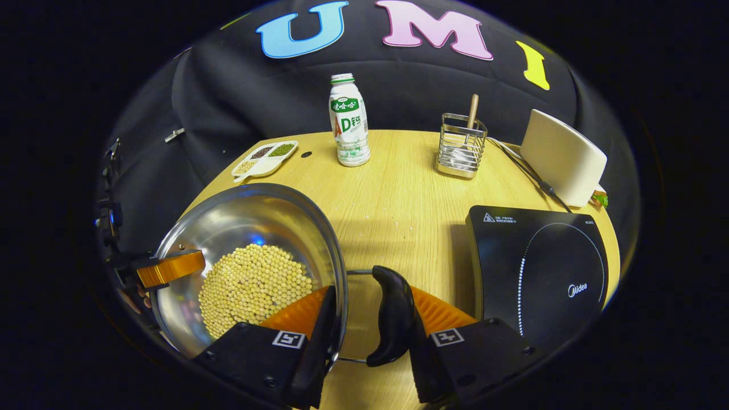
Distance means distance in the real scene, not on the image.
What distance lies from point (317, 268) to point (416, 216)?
14.6 centimetres

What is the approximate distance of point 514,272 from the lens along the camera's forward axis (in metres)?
0.108

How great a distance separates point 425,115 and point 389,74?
19.8 centimetres

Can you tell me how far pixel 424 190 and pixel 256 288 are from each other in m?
0.282

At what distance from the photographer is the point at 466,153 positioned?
259mm

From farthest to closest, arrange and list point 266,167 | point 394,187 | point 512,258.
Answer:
point 266,167
point 394,187
point 512,258

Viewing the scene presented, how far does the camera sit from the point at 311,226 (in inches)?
6.45

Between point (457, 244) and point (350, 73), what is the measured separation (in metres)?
0.609

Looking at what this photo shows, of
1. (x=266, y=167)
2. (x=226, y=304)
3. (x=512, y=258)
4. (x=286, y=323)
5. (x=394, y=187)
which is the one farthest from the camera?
(x=266, y=167)

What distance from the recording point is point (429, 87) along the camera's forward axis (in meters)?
0.430

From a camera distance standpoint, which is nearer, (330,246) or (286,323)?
(286,323)

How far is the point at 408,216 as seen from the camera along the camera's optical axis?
23.9 cm

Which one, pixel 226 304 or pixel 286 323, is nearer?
pixel 286 323

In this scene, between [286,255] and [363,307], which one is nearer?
[363,307]

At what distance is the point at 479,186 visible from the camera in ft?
0.891

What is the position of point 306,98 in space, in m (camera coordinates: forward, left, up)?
(0.494, 0.203, 0.439)

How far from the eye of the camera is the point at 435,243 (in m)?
0.202

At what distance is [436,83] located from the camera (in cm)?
41.0

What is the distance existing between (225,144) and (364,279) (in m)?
0.779

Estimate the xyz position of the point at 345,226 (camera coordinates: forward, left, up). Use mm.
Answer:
(237, 26, -25)

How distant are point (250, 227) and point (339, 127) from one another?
0.750ft

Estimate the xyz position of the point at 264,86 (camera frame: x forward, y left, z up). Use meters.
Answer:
(0.422, 0.355, 0.493)

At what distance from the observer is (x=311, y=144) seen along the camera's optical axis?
0.449 m
